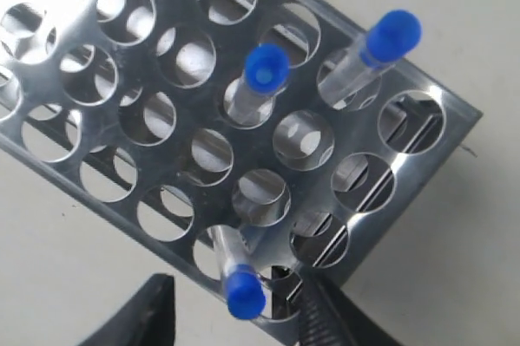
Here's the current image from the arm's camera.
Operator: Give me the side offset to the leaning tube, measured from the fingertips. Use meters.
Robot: Left 0.001 m.
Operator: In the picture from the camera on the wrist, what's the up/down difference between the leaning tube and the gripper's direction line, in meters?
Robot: Up 0.003 m.
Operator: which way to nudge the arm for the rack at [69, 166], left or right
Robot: Left.
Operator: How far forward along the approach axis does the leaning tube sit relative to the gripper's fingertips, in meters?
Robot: 0.019 m.
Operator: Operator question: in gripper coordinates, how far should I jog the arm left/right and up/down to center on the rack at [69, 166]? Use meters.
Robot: Left 0.062 m; up 0.024 m.
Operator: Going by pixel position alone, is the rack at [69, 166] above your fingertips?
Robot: Yes.
